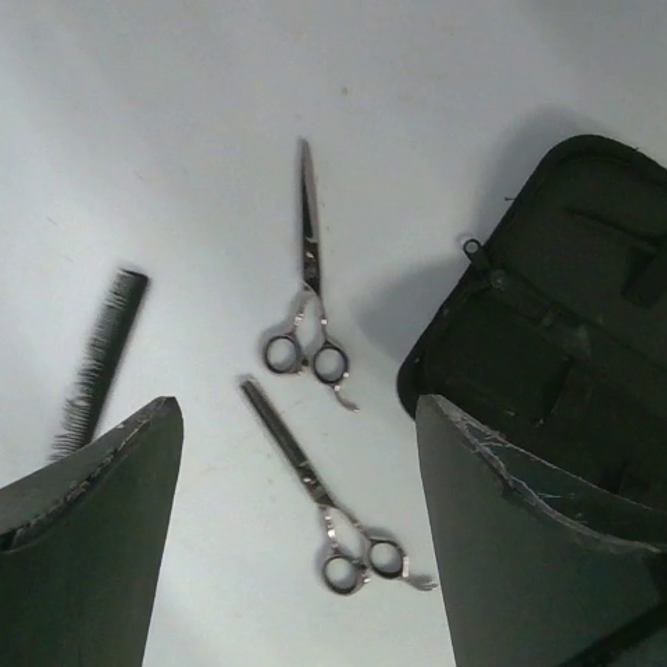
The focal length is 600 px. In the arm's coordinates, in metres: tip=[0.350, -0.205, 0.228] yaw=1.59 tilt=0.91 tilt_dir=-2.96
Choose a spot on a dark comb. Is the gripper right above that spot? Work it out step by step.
Dark comb: at (102, 355)
Going straight down, the gripper lands at: (375, 374)
Offset right in the image ≈ -0.182 m
Offset up in the image ≈ 0.012 m
Image right, in the arm's axes = (cos(yaw), sin(yaw)) = (cos(1.59), sin(1.59)) = (-0.019, 1.000)
Image up, in the arm's axes = (-sin(yaw), cos(yaw)) = (-1.000, -0.019)
Move = offset right × image right + offset up × image up = -0.182 × (-0.019, 1.000) + 0.012 × (-1.000, -0.019) = (-0.009, -0.182) m
Goal = tip + move = (0.350, -0.205) + (-0.009, -0.182) = (0.341, -0.387) m
Length of the move = √((-0.009)² + (-0.182)²) = 0.182 m
Lined up (within 0.02 m)? 0.182 ≥ 0.02, so no
